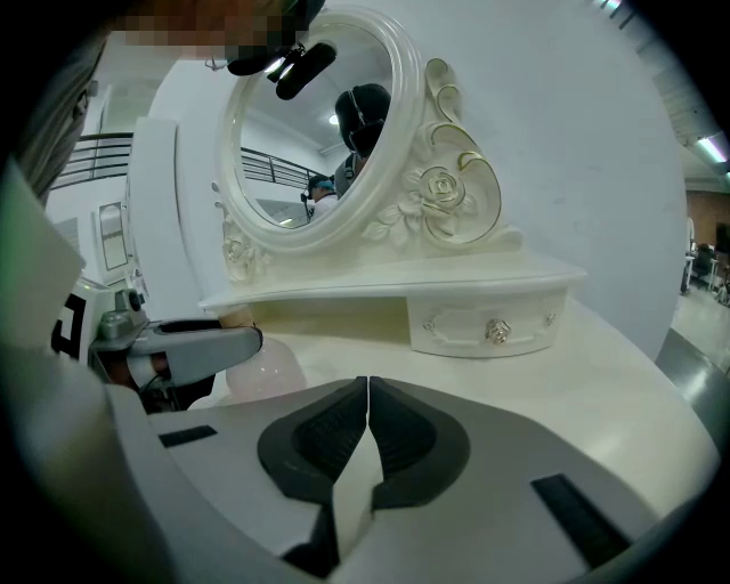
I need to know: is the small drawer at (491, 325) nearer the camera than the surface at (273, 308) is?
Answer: yes
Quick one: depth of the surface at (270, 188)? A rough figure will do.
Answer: approximately 133 in
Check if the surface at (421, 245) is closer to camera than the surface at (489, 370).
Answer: no
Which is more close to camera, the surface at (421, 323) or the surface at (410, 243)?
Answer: the surface at (421, 323)
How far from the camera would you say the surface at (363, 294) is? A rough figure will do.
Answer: approximately 7 in
